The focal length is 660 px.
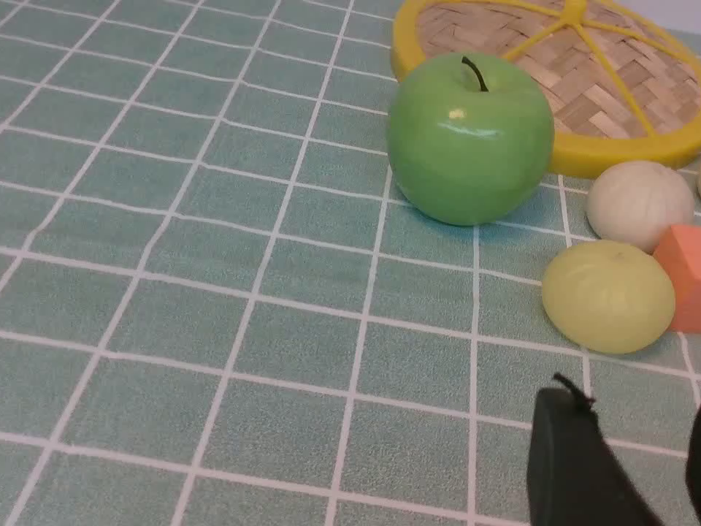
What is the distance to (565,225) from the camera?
1.115ft

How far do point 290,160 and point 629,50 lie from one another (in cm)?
23.6

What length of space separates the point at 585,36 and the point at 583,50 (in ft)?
0.043

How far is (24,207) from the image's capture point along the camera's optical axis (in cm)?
29.9

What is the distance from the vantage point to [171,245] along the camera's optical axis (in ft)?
0.964

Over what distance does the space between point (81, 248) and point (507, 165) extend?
186mm

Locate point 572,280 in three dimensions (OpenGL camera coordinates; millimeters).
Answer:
(92, -7, -269)

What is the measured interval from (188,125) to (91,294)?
12.3 cm

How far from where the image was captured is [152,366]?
0.820ft

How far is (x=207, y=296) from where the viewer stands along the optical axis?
276mm

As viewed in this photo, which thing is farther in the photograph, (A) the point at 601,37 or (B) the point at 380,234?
(A) the point at 601,37

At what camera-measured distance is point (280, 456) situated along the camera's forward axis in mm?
231

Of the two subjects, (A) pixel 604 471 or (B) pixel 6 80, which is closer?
(A) pixel 604 471

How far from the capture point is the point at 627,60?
1.344ft

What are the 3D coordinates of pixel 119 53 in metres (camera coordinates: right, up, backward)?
(-0.134, 0.122, -0.395)

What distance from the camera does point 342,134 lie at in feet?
1.216

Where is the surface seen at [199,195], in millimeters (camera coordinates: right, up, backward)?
(-72, 32, -319)

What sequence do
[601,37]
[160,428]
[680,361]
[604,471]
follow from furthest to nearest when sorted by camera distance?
1. [601,37]
2. [680,361]
3. [160,428]
4. [604,471]

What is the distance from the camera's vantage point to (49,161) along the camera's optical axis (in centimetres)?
32.2

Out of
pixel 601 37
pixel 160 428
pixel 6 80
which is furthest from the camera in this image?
pixel 601 37

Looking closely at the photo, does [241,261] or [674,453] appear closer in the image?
[674,453]

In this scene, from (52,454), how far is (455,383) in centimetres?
14.6

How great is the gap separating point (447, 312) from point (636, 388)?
3.33 inches
